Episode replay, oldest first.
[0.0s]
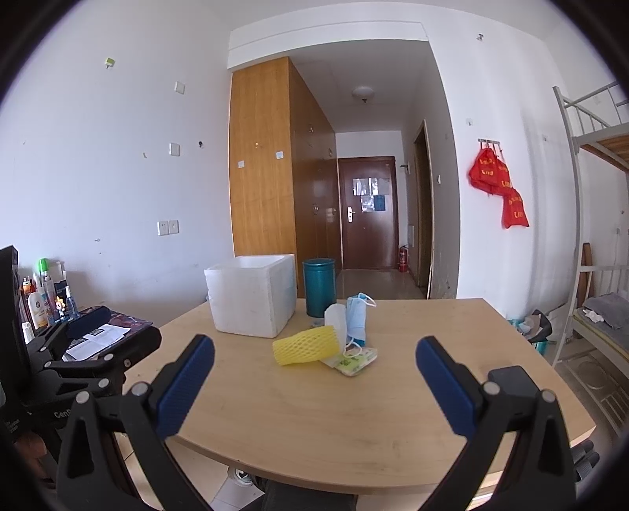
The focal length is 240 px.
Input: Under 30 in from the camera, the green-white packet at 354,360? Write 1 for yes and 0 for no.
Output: 1
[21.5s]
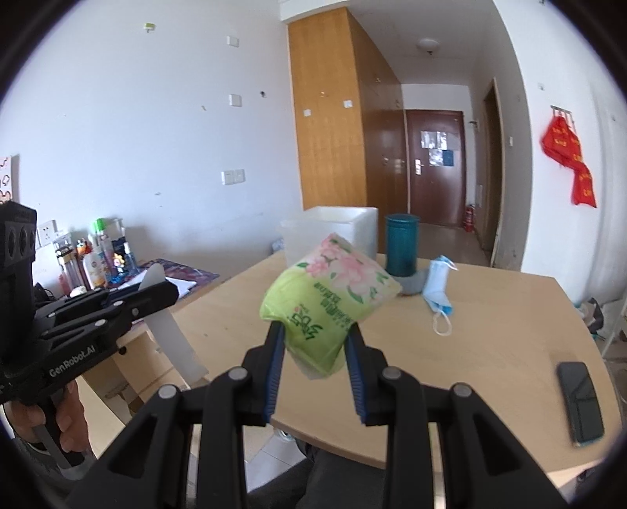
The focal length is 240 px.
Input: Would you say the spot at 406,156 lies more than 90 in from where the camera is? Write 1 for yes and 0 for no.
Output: 1
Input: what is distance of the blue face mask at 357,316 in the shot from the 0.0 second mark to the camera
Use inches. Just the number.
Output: 20.1
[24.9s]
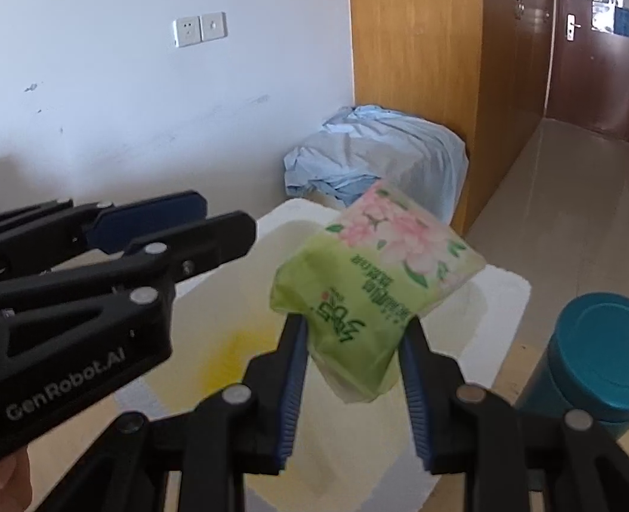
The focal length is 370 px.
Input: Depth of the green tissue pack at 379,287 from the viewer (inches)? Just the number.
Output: 4.5
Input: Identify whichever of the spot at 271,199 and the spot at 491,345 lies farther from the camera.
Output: spot at 271,199
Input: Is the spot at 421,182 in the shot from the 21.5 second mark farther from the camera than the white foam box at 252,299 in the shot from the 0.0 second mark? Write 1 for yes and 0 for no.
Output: 1
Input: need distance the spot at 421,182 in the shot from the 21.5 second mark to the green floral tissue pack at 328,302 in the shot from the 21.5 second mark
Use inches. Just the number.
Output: 167.8
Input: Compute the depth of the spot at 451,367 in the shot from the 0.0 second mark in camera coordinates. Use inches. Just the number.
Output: 3.1
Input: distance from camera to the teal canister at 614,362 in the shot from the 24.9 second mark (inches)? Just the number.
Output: 5.5
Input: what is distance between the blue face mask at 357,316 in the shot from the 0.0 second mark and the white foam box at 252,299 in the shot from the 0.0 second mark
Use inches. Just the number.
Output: 9.1
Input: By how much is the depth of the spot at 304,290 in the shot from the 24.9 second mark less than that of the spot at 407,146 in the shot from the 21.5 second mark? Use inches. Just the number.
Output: 134.0
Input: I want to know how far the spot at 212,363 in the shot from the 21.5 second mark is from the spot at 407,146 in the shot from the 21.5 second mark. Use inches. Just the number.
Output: 167.5
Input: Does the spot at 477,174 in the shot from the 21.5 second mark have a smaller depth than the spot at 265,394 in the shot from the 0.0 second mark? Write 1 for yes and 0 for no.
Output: 0
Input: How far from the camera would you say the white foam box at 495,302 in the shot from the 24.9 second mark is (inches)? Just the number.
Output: 6.5
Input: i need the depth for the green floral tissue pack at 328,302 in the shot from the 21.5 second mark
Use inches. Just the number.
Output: 4.5
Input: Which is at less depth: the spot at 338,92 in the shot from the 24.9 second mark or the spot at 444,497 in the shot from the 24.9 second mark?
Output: spot at 444,497 in the shot from the 24.9 second mark
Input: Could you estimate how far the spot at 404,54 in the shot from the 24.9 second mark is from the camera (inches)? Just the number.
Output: 51.0
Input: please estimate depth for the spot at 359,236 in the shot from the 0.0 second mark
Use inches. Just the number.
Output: 168.0
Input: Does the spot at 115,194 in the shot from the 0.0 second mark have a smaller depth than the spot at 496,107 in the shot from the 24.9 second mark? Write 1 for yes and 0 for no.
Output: 1
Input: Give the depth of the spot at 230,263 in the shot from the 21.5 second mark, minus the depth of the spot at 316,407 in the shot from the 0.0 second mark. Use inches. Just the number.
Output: 45.4
